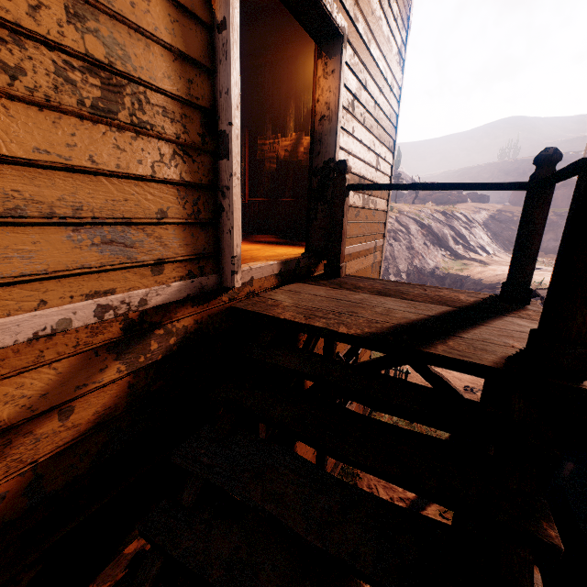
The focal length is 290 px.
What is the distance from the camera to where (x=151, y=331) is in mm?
1655

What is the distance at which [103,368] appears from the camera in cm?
144

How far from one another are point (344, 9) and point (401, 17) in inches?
103

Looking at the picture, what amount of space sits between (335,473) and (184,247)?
5175 mm

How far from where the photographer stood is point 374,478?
20.9ft

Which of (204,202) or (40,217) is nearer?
(40,217)

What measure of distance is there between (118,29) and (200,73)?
1.52ft

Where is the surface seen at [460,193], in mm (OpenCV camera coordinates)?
(25183, -15110, 44156)

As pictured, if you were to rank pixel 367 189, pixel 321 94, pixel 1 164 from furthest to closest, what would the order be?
pixel 321 94
pixel 367 189
pixel 1 164

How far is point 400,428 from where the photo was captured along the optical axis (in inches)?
57.9

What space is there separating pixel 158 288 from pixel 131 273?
165 mm

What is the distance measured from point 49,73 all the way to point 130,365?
1289mm

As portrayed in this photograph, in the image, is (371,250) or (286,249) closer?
(286,249)

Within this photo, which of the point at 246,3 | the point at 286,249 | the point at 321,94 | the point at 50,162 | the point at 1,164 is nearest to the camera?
the point at 1,164

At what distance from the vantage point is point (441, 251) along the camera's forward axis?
25.7m

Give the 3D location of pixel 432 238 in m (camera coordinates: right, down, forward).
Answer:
(12.47, -4.98, 26.34)

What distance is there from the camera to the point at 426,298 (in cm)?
245

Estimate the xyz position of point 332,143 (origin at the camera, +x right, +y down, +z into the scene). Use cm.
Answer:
(41, -158, 310)

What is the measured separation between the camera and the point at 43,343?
1.21 metres

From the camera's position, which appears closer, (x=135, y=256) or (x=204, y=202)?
(x=135, y=256)

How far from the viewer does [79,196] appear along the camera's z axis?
4.06 ft

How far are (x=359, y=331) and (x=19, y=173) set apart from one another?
1.64 m

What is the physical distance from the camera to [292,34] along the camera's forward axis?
580 centimetres
